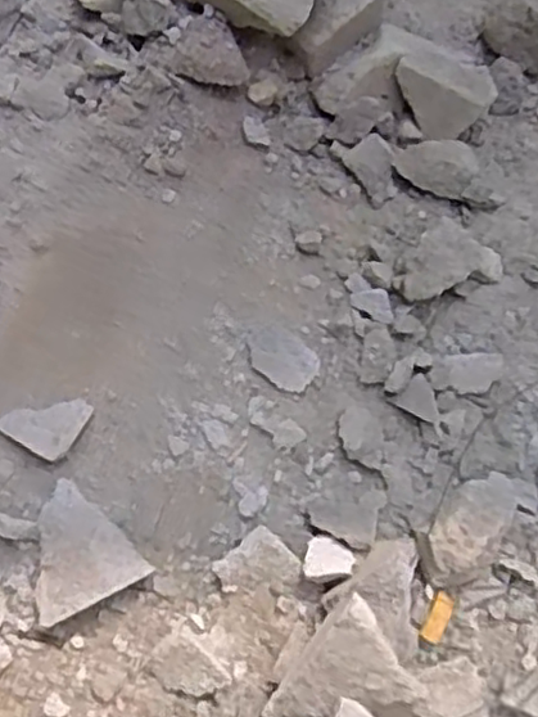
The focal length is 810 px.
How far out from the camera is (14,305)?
50.5 cm

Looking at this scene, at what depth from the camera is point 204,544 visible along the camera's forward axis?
48.0cm

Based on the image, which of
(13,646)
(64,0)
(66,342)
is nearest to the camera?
(13,646)

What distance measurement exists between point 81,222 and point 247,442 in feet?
0.596

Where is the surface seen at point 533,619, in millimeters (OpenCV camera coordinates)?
(147, 144, 486)

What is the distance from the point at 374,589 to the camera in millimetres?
437

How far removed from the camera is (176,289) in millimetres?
524

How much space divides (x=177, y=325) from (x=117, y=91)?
0.165 metres

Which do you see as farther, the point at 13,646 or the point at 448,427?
the point at 448,427

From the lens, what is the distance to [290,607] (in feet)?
1.515

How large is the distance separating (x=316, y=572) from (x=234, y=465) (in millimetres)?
79

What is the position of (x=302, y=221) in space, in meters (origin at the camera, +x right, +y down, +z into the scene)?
(0.022, -0.093, 0.542)

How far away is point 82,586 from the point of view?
1.452 ft

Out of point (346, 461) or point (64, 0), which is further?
point (64, 0)

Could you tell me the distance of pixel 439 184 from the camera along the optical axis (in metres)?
0.539

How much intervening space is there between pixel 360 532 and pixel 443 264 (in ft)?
0.551

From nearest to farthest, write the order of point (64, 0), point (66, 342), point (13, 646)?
point (13, 646)
point (66, 342)
point (64, 0)

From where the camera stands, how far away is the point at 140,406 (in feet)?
1.633

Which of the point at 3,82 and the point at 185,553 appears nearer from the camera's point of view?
the point at 185,553

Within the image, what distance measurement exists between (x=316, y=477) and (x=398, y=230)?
171mm

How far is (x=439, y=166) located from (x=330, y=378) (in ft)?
0.523

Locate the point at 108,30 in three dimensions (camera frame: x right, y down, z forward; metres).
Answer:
(-0.114, -0.233, 0.544)

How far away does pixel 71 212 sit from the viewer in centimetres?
52.7
